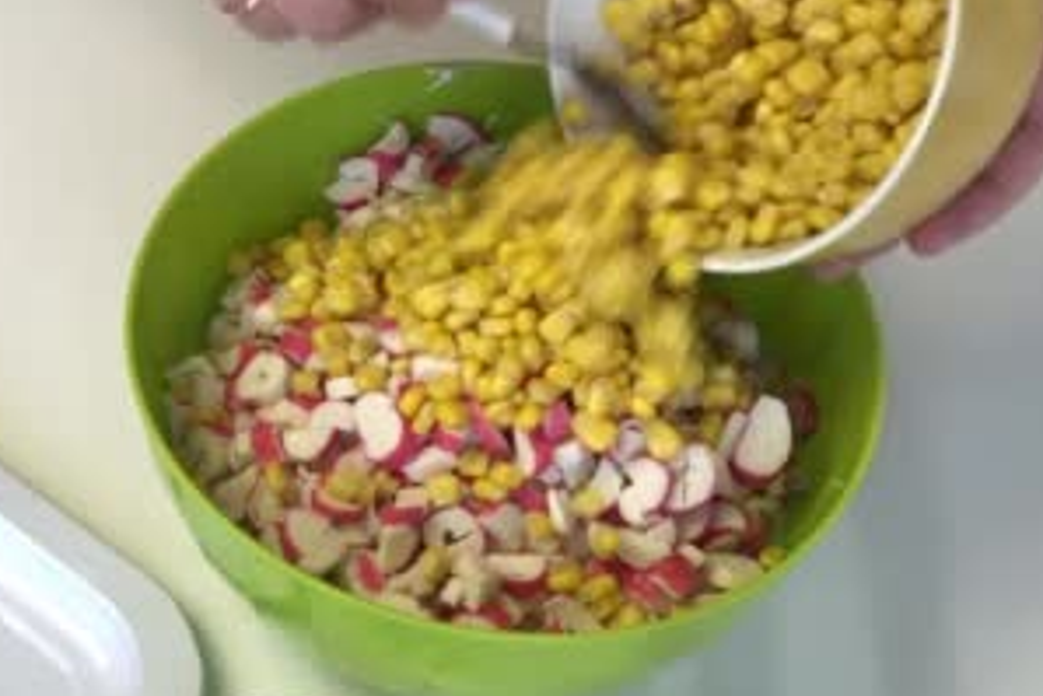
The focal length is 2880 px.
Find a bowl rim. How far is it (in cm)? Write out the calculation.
Location: (425, 620)
Endpoints: (131, 271), (810, 550)
Apparent span = sqrt((810 - 131)**2 + (550 - 271)**2) = 734 px
Real span ~ 23.4 cm
Distance = focal length * real span / apparent span = 2880 * 23.4 / 734 = 91.8 cm
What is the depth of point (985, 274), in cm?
113.4
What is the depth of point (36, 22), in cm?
121.2
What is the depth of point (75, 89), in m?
1.19
